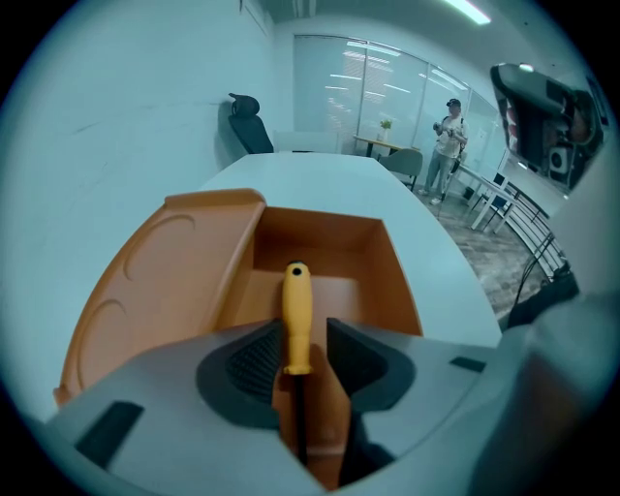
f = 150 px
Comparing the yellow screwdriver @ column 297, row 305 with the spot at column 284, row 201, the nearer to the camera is the yellow screwdriver @ column 297, row 305.
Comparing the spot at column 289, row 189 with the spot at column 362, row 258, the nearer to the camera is the spot at column 362, row 258.
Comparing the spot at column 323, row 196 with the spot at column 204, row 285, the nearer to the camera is the spot at column 204, row 285.
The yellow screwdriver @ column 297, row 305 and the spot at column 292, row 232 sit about 8.5 cm from each other.
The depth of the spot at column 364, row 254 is 17.7 cm.
